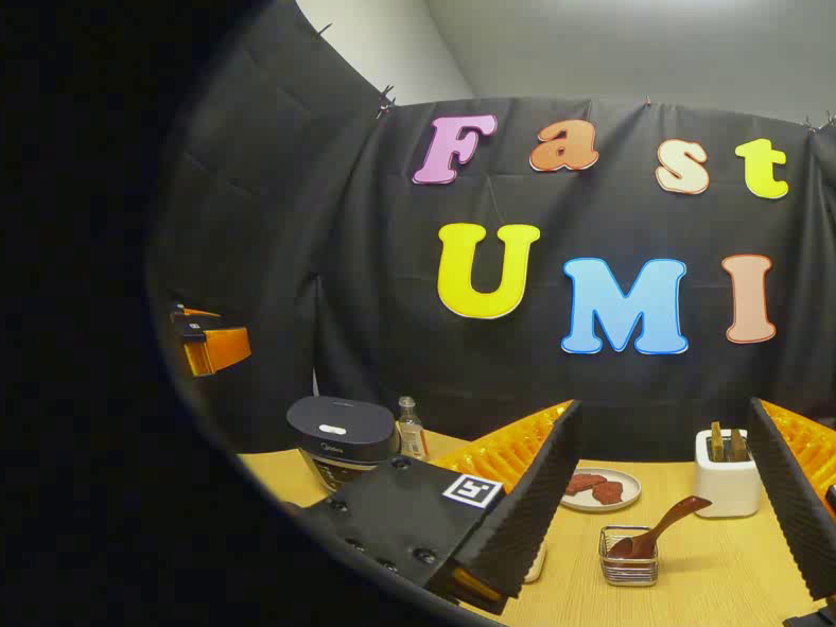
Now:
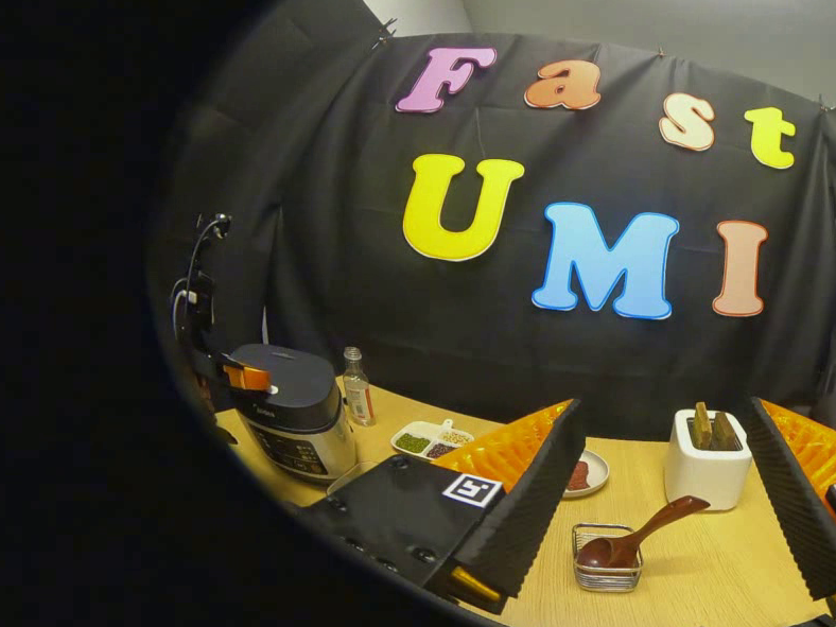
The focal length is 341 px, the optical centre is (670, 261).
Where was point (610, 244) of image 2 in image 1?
[626, 291]
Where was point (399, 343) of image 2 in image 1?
[445, 392]
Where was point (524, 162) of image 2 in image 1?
[539, 225]
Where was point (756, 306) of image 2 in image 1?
[769, 331]
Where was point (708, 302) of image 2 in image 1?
[722, 333]
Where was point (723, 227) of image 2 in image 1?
[727, 263]
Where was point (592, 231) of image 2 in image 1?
[608, 281]
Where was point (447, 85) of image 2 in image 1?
[456, 155]
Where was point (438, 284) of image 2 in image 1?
[476, 339]
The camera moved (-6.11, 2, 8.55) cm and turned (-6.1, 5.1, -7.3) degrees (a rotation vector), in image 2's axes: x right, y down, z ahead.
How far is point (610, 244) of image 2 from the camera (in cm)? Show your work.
In image 1: (626, 291)
Lens distortion: small
Without the rotation = (626, 291) rotated by (6.1, -5.1, 7.3) degrees = (594, 247)
Parallax in x = 594 - 610 = -16 px
Pixels from centre = 594 - 670 = -76 px
Depth = (focal length * move right - pixels from centre * move ahead) / parallax = (341 * (-6.11) - (-76) * 8.55) / (-16) = (-2083.51 - (-649.8)) / (-16) = -1433.71 / (-16) = 89.6 cm
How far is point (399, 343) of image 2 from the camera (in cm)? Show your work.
In image 1: (445, 392)
Lens distortion: too large to triangulate
Estimated depth ≈ 67.9 cm
